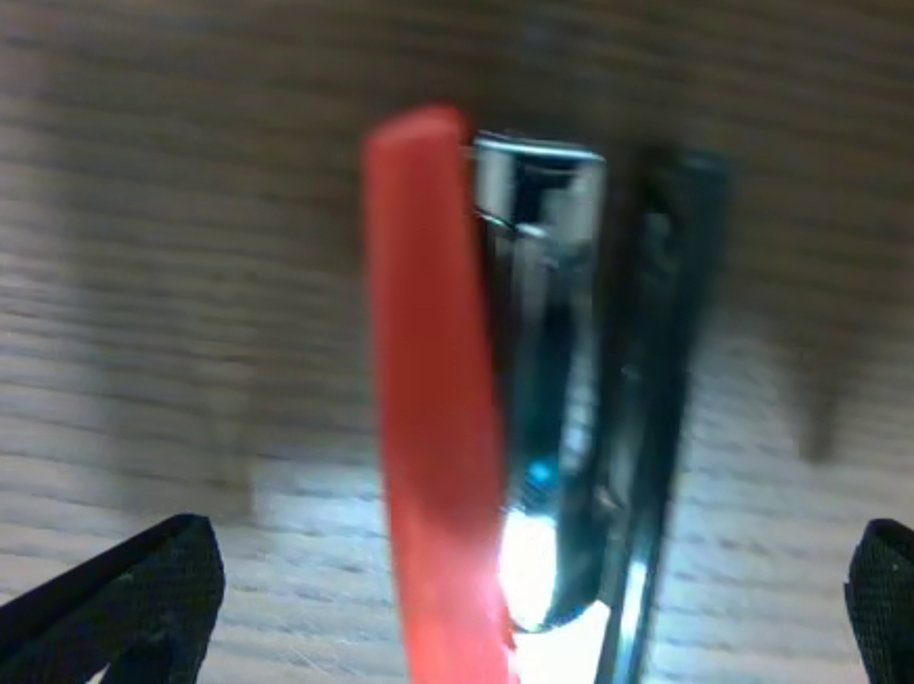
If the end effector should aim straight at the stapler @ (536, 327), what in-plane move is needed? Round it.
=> Right: 0 centimetres; up: 4 centimetres
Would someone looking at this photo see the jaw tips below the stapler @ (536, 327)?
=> Yes
